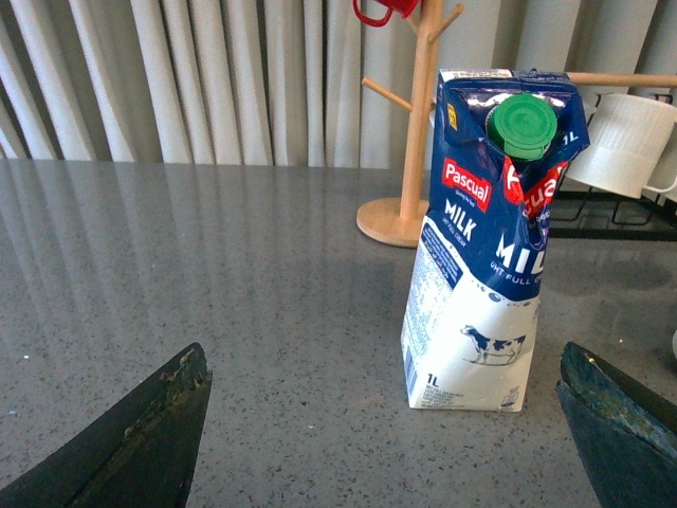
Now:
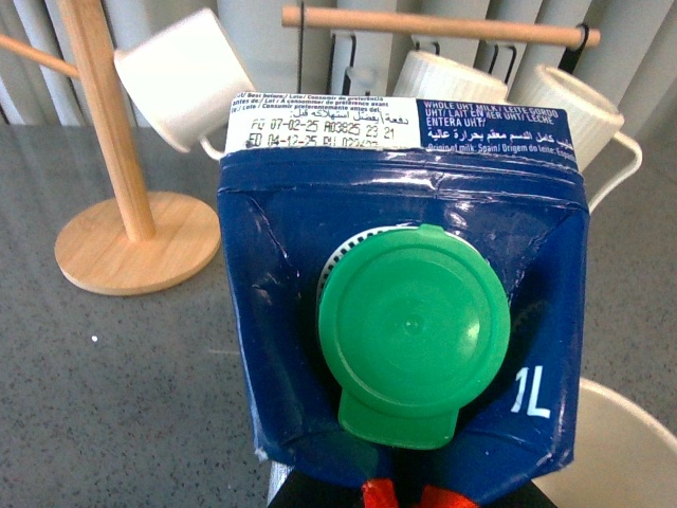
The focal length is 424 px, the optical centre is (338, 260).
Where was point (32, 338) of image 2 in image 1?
[369, 263]
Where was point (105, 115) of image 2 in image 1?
[419, 132]
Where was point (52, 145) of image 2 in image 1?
[309, 174]
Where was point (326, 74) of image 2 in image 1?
hidden
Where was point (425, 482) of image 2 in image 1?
on the gripper
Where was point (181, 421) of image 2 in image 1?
hidden
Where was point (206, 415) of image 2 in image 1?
hidden
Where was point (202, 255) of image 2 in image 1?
hidden
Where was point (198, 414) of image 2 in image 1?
hidden
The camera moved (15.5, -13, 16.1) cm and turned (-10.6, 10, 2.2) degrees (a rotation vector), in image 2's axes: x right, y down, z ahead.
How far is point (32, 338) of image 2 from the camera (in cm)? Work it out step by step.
Match in image 1: (369, 263)
Lens distortion: small
Without the rotation = (369, 263) rotated by (10.6, -10, -2.2) degrees = (293, 184)
Shift in x = 293 - 32 = 261 px
Pixels from centre = 293 - 338 = -45 px
Depth = (focal length * move right - pixels from centre * move ahead) / shift = (424 * 15.5 - (-45) * 16.1) / 261 = (6572 - (-724.5)) / 261 = 7296.5 / 261 = 28.0 cm
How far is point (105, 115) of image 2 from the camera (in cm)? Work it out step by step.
Match in image 1: (419, 132)
Lens distortion: small
Without the rotation = (419, 132) rotated by (10.6, -10, -2.2) degrees = (340, 41)
Shift in x = 340 - 105 = 235 px
Pixels from centre = 340 - 338 = 2 px
Depth = (focal length * move right - pixels from centre * move ahead) / shift = (424 * 15.5 - 2 * 16.1) / 235 = (6572 - 32.2) / 235 = 6539.8 / 235 = 27.8 cm
